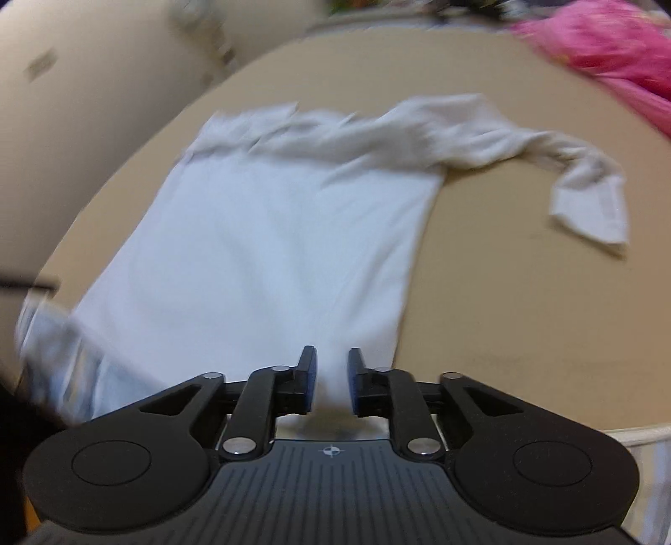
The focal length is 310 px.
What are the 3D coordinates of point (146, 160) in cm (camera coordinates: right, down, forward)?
(-35.6, -22.4, 47.1)

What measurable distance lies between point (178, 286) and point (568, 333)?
0.316m

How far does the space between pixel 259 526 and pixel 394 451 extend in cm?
3.1

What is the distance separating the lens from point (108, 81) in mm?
1143

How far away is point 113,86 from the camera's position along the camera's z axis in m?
1.185

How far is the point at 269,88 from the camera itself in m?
0.512

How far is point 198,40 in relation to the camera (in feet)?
5.134

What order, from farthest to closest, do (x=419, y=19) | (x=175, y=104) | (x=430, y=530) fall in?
(x=175, y=104)
(x=419, y=19)
(x=430, y=530)

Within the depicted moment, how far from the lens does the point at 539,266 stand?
217mm

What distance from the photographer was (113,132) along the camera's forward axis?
1.311m

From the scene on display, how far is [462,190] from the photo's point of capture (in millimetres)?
271

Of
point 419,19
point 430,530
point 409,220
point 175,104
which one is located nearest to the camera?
point 430,530

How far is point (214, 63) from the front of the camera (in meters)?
1.815

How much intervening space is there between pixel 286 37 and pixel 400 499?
238.0 cm

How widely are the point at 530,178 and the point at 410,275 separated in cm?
17.5

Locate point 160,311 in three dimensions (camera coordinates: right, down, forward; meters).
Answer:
(-0.154, 0.024, 0.240)

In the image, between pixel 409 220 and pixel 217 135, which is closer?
pixel 409 220

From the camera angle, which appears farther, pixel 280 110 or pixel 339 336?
pixel 280 110

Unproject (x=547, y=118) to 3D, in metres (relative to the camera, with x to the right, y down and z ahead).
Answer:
(0.287, -0.229, 0.326)

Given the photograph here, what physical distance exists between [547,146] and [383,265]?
24.1 centimetres

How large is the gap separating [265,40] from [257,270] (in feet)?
7.402

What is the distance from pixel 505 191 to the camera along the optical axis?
0.858 ft

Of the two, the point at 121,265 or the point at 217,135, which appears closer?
the point at 121,265
